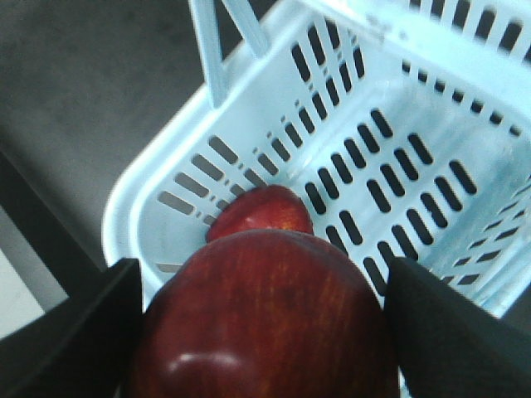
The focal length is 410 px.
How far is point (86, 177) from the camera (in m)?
0.456
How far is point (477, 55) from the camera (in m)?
0.147
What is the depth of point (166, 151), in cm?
25.7
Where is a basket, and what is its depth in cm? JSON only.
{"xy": [387, 111], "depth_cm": 37.2}
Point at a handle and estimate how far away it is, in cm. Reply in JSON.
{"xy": [212, 61], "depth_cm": 22.4}
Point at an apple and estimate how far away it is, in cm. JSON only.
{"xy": [268, 314], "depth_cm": 8.8}
